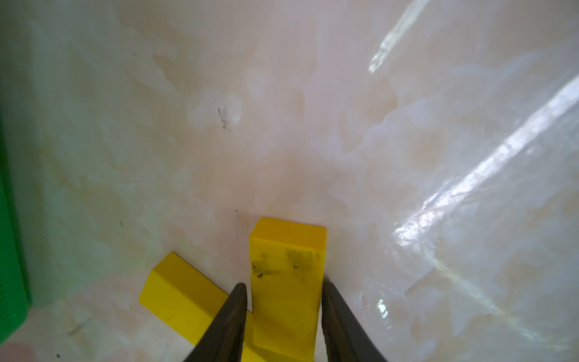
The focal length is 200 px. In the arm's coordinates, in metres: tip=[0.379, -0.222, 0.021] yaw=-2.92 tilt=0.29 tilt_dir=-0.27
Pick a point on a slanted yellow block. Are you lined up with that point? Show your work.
Slanted yellow block: pixel (286, 250)
Going straight down, the gripper lands at: (286, 292)
Error right in the image ≈ 0.003 m
Error up in the image ≈ 0.028 m
Image right, in the arm's axes = (cos(yaw), sin(yaw)) = (cos(-2.92), sin(-2.92)) = (-0.976, -0.220)
Image up, in the arm's axes = (-sin(yaw), cos(yaw)) = (0.220, -0.976)
Move = error right · image right + error up · image up = 0.003 · (-0.976, -0.220) + 0.028 · (0.220, -0.976) = (0.003, -0.028) m
Goal = tip + move = (0.379, -0.222) + (0.003, -0.028) = (0.382, -0.250) m
Length of the move = √(0.003² + (-0.028)²) = 0.028 m
Lined up (within 0.02 m)? 0.028 ≥ 0.02, so no
